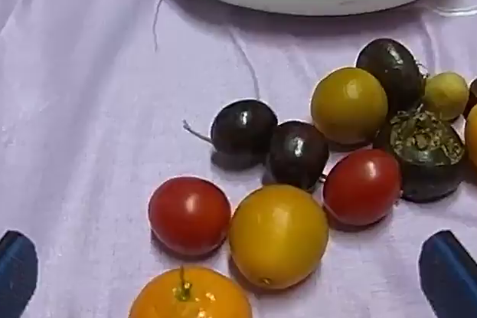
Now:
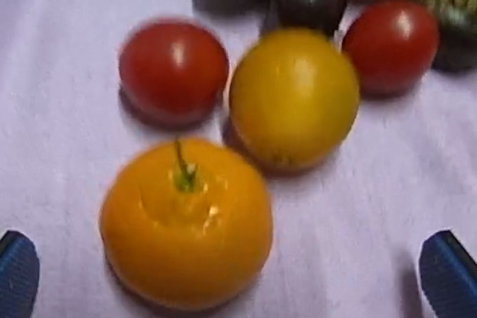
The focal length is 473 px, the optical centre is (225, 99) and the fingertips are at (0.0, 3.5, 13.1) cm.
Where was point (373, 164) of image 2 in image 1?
[347, 282]
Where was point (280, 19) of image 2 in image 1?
[273, 173]
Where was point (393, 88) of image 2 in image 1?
[365, 221]
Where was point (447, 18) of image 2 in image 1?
[413, 158]
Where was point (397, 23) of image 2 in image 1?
[365, 170]
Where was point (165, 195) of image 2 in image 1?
[169, 303]
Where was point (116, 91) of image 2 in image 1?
[149, 232]
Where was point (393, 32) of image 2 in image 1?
[360, 178]
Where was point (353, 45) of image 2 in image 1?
[329, 190]
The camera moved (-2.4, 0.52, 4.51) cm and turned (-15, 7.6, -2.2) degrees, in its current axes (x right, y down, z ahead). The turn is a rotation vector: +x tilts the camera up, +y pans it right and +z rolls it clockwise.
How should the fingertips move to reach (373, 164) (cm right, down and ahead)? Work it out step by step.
In image 1: (347, 282)
Lens distortion: significant, but it mostly cancels in the depth
With the camera's turn undone = (347, 282) rotated by (15, -7.6, 2.2) degrees = (272, 150)
Parallax in x = 272 - 373 = -101 px
Pixels from centre = 272 - 225 = 47 px
Depth = (focal length * move right - pixels from centre * move ahead) / parallax = (473 * (-2.4) - 47 * 4.51) / (-101) = (-1135.2 - 211.97) / (-101) = -1347.17 / (-101) = 13.3 cm
Right of the camera ~ 4.4 cm
Down from the camera ~ 1.9 cm
Offset = (right, down, depth) - fingertips = (4.4, 1.9, 13.3) - (0.0, 3.5, 13.1) = (4.4, -1.6, 0.2) cm
Is that point where the fingertips would close? maybe
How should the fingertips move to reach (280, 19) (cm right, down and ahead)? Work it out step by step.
In image 1: (273, 173)
Lens distortion: small
With the camera's turn undone = (273, 173) rotated by (15, -7.6, 2.2) degrees = (209, 49)
Parallax in x = 209 - 280 = -71 px
Pixels from centre = 209 - 225 = -16 px
Depth = (focal length * move right - pixels from centre * move ahead) / parallax = (473 * (-2.4) - (-16) * 4.51) / (-71) = (-1135.2 - (-72.16)) / (-71) = -1063.04 / (-71) = 15.0 cm
Right of the camera = (x - centre x) * depth / focal length = (280 - 225) * 15.0 / 473 = 1.7 cm
Down from the camera = (y - centre y) * depth / focal length = (19 - 99) * 15.0 / 473 = -2.5 cm
Offset = (right, down, depth) - fingertips = (1.7, -2.5, 15.0) - (0.0, 3.5, 13.1) = (1.7, -6.0, 1.9) cm
Is that point where the fingertips would close? no
